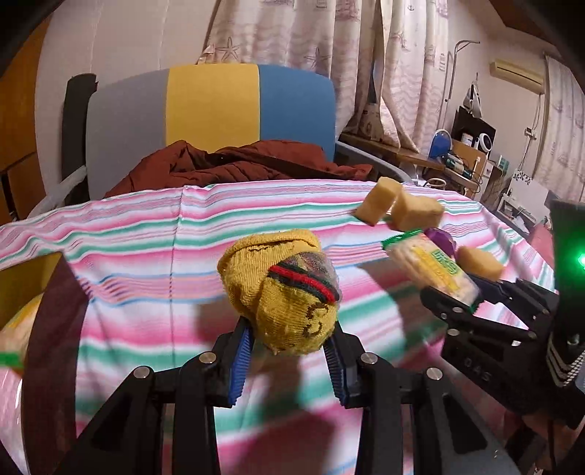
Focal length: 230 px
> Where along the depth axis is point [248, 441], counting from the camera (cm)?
8.9
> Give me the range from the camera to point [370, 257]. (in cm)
23.2
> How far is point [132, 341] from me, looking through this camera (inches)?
4.7
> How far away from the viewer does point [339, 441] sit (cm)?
8.9
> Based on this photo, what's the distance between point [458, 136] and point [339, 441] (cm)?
262.0
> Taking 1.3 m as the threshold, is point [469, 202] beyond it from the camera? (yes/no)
No
